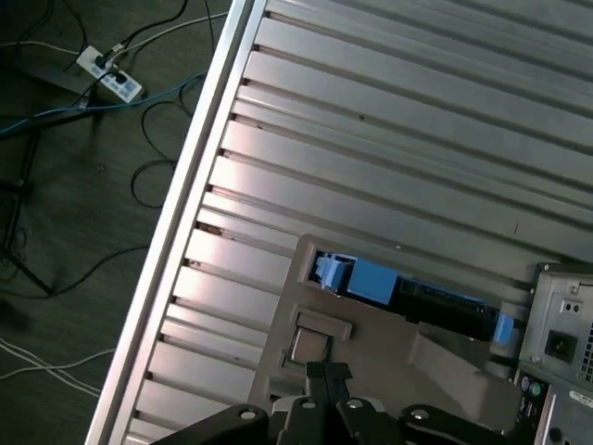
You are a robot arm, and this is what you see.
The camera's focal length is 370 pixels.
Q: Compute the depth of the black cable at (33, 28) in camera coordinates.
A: Maybe 47 in.
